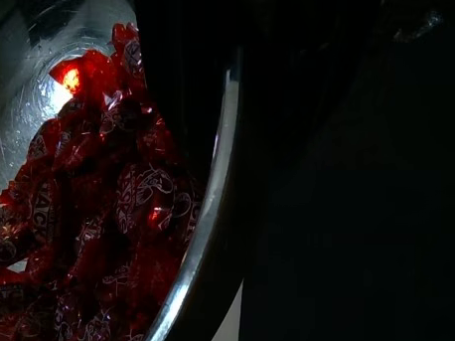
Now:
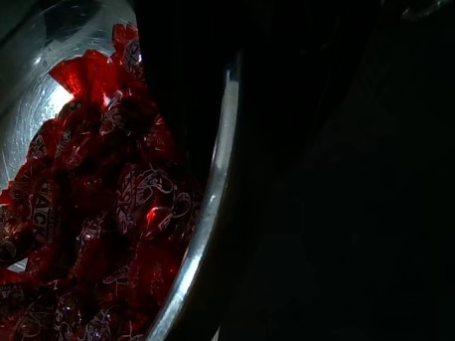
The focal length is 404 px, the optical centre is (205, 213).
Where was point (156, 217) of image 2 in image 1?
moved
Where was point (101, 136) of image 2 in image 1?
moved
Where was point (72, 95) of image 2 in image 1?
moved
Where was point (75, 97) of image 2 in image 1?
moved
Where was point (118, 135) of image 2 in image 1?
moved
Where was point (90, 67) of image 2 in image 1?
moved
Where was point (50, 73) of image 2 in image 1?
moved
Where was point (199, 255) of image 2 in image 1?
moved
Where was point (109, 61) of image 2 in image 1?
moved
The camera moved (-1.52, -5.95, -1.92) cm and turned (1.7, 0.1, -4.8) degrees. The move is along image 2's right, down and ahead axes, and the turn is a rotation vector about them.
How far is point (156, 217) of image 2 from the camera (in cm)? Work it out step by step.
Match in image 1: it moved, so can't triangulate
Estimated depth ≈ 11.4 cm
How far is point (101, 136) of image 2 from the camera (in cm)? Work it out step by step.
Match in image 1: it moved, so can't triangulate
Estimated depth ≈ 13.9 cm
